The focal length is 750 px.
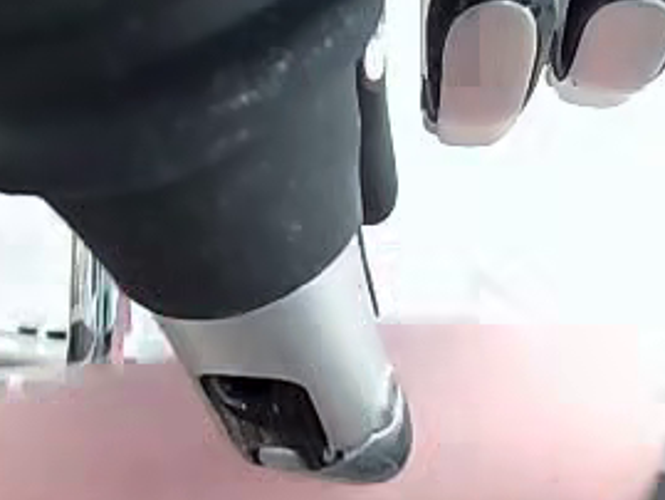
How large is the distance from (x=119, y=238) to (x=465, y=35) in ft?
0.245

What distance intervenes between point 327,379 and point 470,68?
67mm

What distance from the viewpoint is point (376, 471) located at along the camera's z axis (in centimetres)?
11.2

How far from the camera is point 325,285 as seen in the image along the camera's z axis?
2.95 inches

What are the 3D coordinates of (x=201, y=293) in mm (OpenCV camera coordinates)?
(-12, 4, 70)

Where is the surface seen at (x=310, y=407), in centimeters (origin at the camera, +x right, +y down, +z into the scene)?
(-0.2, 1.7, 8.2)

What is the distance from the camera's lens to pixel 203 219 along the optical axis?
0.064 meters

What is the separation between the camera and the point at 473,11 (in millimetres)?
117

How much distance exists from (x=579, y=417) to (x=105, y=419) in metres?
0.079

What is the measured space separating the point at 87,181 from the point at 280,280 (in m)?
0.019

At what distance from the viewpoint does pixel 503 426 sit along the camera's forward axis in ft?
0.399

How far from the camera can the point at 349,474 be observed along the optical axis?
11.0 centimetres

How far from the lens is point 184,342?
0.076 m

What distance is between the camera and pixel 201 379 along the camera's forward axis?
3.17 inches

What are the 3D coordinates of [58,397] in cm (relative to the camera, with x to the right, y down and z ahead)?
(-4.4, 2.4, 12.4)

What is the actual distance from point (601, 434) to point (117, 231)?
9.6 cm

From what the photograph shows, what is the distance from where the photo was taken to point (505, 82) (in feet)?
0.414
